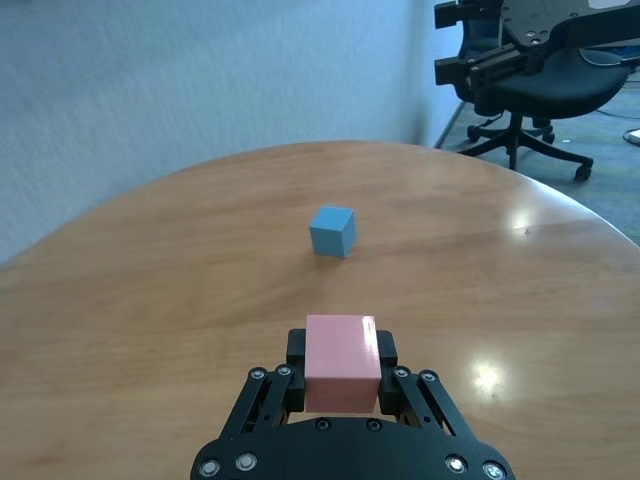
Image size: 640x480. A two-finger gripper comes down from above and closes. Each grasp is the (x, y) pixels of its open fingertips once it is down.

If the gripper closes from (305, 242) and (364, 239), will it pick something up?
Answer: Yes

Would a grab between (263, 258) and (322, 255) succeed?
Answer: No

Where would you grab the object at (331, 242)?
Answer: [[308, 234], [363, 243]]

